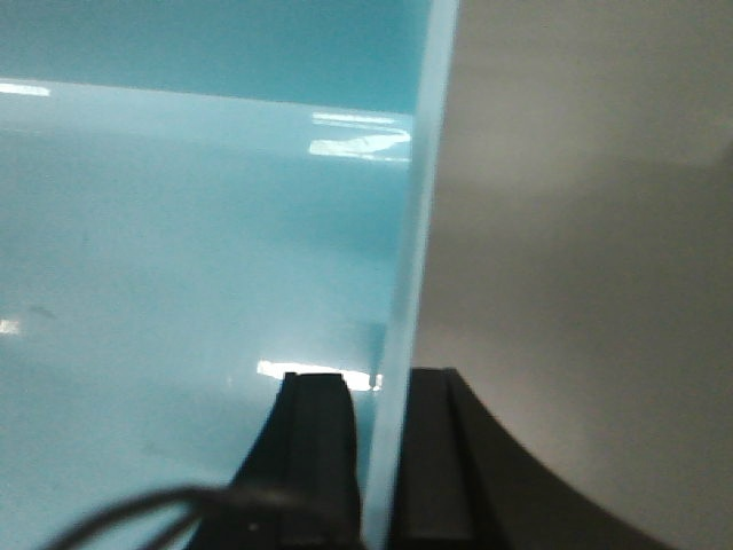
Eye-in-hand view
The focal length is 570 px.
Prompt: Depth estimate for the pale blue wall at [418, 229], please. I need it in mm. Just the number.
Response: 134

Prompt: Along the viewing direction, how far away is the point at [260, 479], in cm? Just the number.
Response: 7.8

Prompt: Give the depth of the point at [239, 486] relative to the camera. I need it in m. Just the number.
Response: 0.076

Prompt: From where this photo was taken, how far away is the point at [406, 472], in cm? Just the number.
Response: 8.1

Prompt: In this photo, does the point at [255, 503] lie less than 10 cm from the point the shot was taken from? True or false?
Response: true

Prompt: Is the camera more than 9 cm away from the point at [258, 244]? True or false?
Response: true

